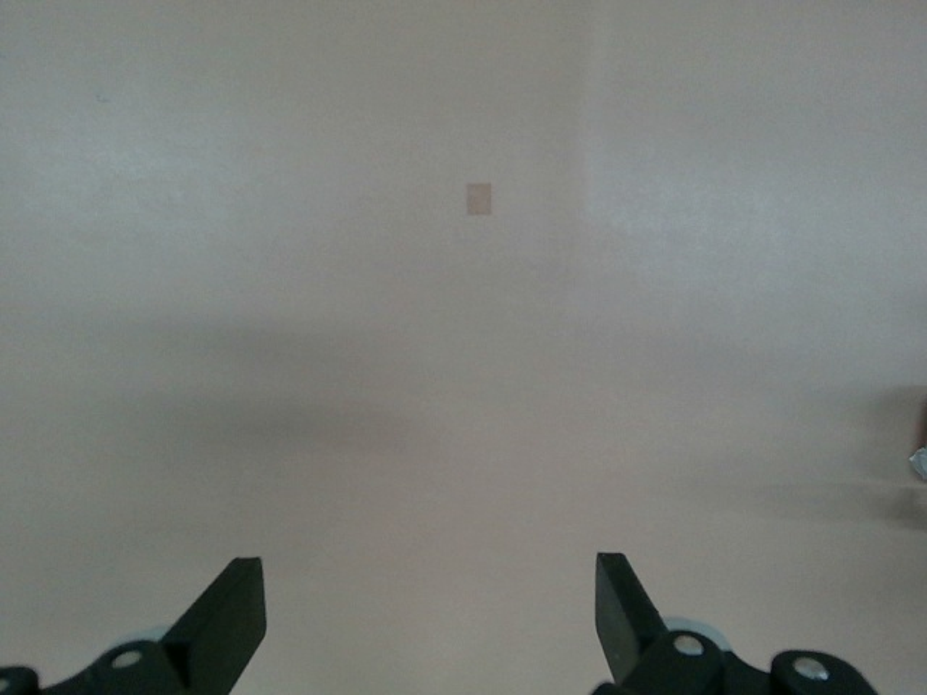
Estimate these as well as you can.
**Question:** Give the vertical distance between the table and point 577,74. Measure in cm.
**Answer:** around 0.0 cm

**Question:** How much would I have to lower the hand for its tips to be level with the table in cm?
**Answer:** around 40.4 cm

